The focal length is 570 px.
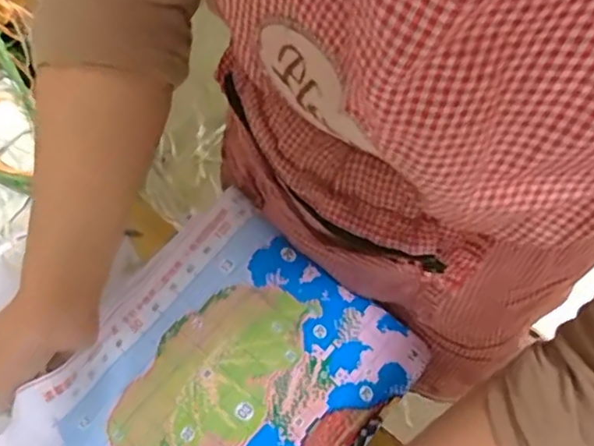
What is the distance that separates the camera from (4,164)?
21.13 inches

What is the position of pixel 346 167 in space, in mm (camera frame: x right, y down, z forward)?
(27, -32, 350)

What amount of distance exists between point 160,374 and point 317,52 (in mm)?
310

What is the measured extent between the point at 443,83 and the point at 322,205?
0.172 metres

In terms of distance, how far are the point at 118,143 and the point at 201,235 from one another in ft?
0.604

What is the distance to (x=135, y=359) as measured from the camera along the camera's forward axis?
46.9cm

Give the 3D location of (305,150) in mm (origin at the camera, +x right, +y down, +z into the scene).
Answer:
(2, -43, 361)

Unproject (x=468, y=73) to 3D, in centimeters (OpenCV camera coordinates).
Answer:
(5.3, -4.7, 19.6)

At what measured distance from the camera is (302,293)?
0.497 metres

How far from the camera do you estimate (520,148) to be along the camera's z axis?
0.738 feet

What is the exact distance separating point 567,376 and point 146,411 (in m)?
0.306

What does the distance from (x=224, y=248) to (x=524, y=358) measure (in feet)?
0.884

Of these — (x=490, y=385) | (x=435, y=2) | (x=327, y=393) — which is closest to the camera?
(x=435, y=2)

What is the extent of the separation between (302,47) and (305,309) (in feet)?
0.893

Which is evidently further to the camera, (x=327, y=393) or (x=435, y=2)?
(x=327, y=393)

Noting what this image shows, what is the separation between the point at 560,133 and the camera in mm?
215

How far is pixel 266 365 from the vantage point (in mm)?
460

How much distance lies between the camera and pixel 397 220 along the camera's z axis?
13.91 inches

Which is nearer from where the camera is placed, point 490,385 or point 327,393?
point 490,385

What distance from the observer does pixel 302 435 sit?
43.9cm

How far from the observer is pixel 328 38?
248 mm

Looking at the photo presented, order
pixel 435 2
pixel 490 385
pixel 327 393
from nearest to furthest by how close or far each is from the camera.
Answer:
pixel 435 2 < pixel 490 385 < pixel 327 393
